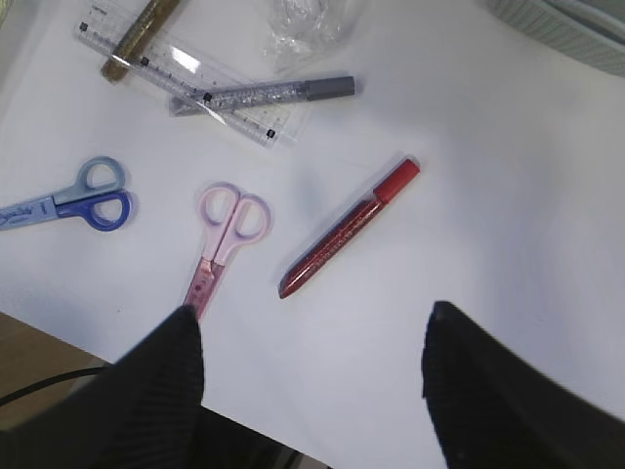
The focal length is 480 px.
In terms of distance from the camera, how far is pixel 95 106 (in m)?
0.35

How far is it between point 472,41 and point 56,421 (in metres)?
0.32

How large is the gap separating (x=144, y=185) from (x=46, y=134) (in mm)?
84

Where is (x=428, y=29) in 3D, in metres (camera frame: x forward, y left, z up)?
(0.319, -0.075, 0.123)

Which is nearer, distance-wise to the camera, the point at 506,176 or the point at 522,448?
the point at 522,448

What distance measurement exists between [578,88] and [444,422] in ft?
0.91

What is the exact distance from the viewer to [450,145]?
32.2 cm

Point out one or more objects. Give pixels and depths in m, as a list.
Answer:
- red glue [346, 229]: 0.326 m

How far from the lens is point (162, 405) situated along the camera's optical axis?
0.302ft

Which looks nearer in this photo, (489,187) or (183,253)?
(489,187)

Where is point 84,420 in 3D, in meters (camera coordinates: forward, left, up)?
(0.072, 0.034, -0.031)

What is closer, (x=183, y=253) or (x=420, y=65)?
(x=420, y=65)

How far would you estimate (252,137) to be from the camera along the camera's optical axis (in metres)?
0.34

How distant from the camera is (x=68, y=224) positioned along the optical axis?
1.193 feet

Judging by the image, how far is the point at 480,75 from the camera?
31.7 centimetres

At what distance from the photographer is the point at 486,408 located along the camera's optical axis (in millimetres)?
83

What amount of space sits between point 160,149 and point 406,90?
0.18 metres

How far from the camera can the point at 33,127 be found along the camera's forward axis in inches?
14.23
